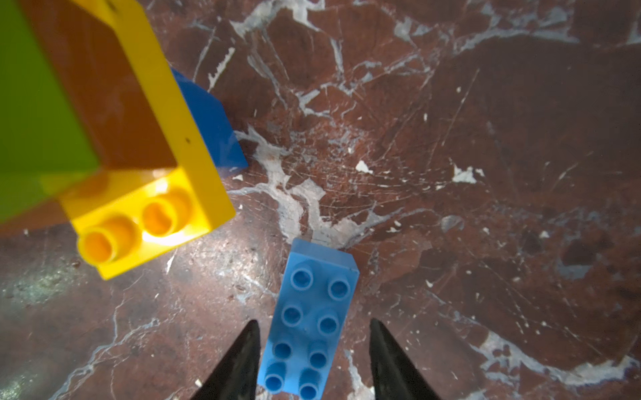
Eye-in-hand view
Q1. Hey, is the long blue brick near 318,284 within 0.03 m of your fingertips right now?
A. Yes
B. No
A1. A. Yes

